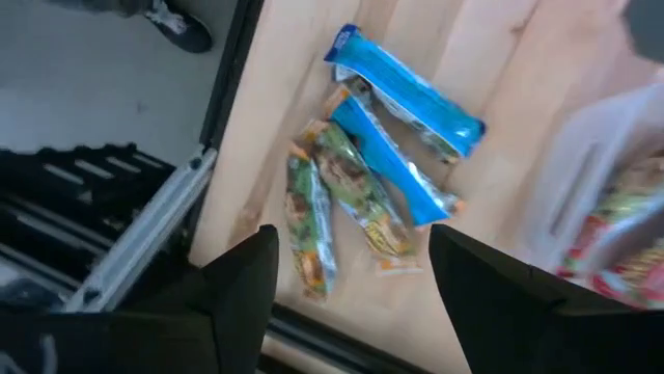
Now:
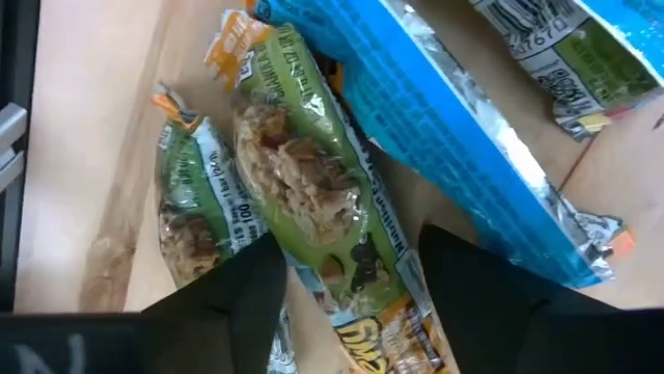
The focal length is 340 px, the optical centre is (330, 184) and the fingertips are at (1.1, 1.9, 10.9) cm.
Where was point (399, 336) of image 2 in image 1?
[388, 229]
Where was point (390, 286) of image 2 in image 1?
[381, 210]
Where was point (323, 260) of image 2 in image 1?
[354, 200]
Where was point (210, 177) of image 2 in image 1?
[310, 179]
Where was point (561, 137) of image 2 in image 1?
[441, 164]
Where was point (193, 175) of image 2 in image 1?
[300, 177]
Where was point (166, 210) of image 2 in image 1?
[291, 192]
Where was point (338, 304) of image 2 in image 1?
[362, 217]
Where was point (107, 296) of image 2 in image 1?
[243, 238]
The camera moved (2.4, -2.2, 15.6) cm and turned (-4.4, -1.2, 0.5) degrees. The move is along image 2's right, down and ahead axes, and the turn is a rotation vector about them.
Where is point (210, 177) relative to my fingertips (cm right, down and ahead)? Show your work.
Same point in image 1: (310, 179)
Lens distortion: small
With the camera's turn undone = (310, 179) rotated by (4.4, 1.2, -0.5) degrees = (317, 153)
Disparity in x = 317 - 210 = 107 px
Pixels from centre = 317 - 330 = -13 px
Depth = (focal length * move right - pixels from centre * move ahead) / disparity = (340 * 2.4 - (-13) * 15.6) / 107 = (816 - (-202.8)) / 107 = 1018.8 / 107 = 9.5 cm
Right of the camera = (x - centre x) * depth / focal length = (210 - 330) * 9.5 / 340 = -3.4 cm
Down from the camera = (y - centre y) * depth / focal length = (177 - 184) * 9.5 / 340 = -0.2 cm
From the fingertips = (right, down, depth) - fingertips = (-3.4, -0.2, 9.5) - (1.1, 1.9, 10.9) = (-4.5, -2.1, -1.4) cm
Between the fingers? no
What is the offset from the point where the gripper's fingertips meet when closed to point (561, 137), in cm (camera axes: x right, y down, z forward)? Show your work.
Same point in image 1: (441, 164)
Lens distortion: small
With the camera's turn undone = (441, 164) rotated by (4.4, 1.2, -0.5) degrees = (450, 136)
Disparity in x = 450 - 561 = -111 px
Pixels from centre = 450 - 330 = 120 px
Depth = (focal length * move right - pixels from centre * move ahead) / disparity = (340 * 2.4 - 120 * 15.6) / (-111) = (816 - 1872) / (-111) = -1056 / (-111) = 9.5 cm
Right of the camera = (x - centre x) * depth / focal length = (561 - 330) * 9.5 / 340 = 6.5 cm
Down from the camera = (y - centre y) * depth / focal length = (137 - 184) * 9.5 / 340 = -1.3 cm
From the fingertips = (right, down, depth) - fingertips = (6.5, -1.3, 9.5) - (1.1, 1.9, 10.9) = (5.4, -3.2, -1.4) cm
Between the fingers? no
